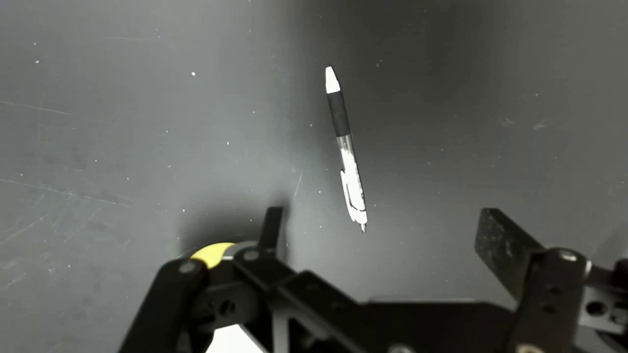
[request] Of the spot at pixel <177, 330> and the spot at pixel <602, 152>, which is a longer way from the camera?
[reply] spot at pixel <602, 152>
[request] How much is the distance from the spot at pixel <330, 101> to the spot at pixel <177, 330> (inches)? A rough figure will do. Just the number.
[reply] 9
[request] Where along the depth axis is the spot at pixel <590, 145>, counting from the camera (inches)? A rough figure will do. Just the number.
[reply] 12
[request] Need depth of the spot at pixel <123, 78> from the camera. Give it in inches. A rough figure will do. Just the number.
[reply] 11
